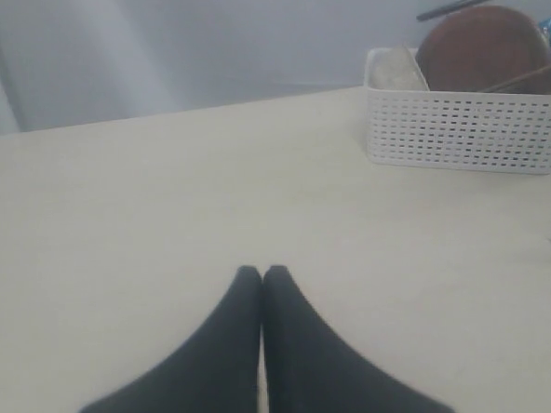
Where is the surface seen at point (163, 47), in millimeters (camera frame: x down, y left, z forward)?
(-266, 188, 755)

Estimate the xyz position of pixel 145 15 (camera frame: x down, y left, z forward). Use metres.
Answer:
(-0.308, 0.209, 0.725)

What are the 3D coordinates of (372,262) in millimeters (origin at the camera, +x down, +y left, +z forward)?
(47, -82, 390)

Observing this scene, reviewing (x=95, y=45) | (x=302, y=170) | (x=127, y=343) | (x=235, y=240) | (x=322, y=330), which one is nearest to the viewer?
(x=322, y=330)

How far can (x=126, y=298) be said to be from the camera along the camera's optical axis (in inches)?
14.83

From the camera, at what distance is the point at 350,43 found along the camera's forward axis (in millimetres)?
741

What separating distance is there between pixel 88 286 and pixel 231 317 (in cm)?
34.0

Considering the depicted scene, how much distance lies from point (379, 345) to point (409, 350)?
2.0 cm

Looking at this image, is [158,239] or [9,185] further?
[9,185]

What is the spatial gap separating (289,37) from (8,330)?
584mm

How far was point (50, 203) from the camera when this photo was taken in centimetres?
49.9

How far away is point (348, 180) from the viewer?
49.3cm

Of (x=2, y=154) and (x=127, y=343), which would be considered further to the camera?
(x=2, y=154)

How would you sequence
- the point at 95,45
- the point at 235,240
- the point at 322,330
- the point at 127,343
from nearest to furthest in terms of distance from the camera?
1. the point at 322,330
2. the point at 127,343
3. the point at 235,240
4. the point at 95,45

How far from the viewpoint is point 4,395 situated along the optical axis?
31.3cm

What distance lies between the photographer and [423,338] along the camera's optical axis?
12.92 inches

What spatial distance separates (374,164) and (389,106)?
2.86 inches

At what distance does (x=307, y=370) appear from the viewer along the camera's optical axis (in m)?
0.069

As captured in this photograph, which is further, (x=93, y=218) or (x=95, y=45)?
(x=95, y=45)

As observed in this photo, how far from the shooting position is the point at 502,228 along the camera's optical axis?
41.9 cm

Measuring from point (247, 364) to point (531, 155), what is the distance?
482 millimetres

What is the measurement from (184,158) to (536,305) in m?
0.390

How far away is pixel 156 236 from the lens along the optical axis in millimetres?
437
